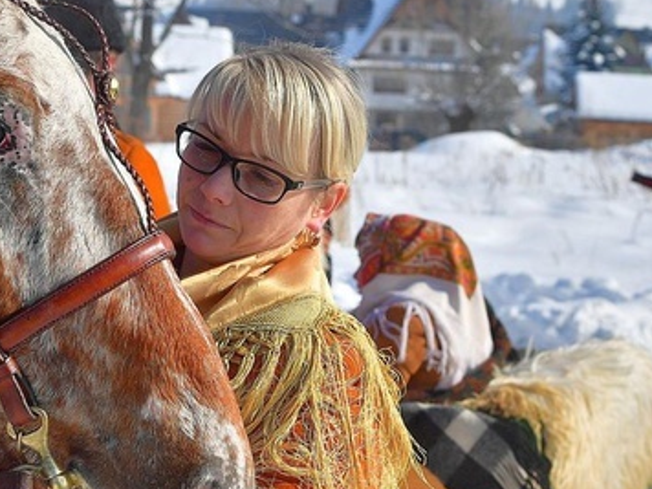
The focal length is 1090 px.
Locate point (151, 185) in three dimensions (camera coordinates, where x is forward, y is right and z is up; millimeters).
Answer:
(3549, -573, 193)

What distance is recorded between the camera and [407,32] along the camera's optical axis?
176ft

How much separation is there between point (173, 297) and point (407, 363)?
183 centimetres

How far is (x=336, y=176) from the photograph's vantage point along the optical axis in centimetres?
202

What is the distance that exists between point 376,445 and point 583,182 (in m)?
15.4

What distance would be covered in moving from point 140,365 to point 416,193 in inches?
523

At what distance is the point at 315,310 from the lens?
5.99 ft

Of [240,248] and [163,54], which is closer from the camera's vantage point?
[240,248]

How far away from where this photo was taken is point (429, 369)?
10.4ft

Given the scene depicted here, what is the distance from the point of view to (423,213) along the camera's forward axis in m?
13.1

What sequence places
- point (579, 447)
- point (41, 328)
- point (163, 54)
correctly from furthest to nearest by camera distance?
point (163, 54), point (579, 447), point (41, 328)

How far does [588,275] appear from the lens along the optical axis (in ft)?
34.9

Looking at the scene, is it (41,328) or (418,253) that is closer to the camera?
(41,328)

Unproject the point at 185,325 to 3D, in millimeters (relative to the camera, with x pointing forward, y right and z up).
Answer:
(1352, -174, -101)

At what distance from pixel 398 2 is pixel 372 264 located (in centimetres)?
5171

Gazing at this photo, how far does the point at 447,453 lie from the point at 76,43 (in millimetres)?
1663

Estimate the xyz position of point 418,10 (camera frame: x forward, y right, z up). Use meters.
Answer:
(52.76, 4.33, 11.14)

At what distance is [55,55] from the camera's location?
1.38 metres

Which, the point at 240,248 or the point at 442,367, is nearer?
the point at 240,248

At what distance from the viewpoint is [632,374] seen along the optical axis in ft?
11.8

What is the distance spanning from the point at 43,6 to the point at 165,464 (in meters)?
0.67

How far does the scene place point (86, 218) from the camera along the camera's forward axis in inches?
52.2

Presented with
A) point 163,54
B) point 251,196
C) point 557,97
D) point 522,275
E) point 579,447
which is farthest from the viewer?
point 557,97
